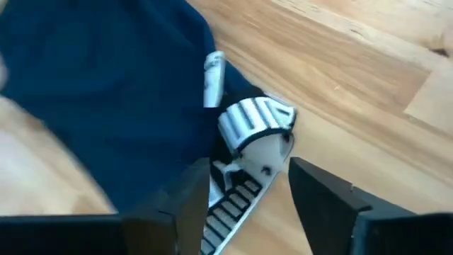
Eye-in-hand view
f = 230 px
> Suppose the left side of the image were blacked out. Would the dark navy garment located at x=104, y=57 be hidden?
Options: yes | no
yes
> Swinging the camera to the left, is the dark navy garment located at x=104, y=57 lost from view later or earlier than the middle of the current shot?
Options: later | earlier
later
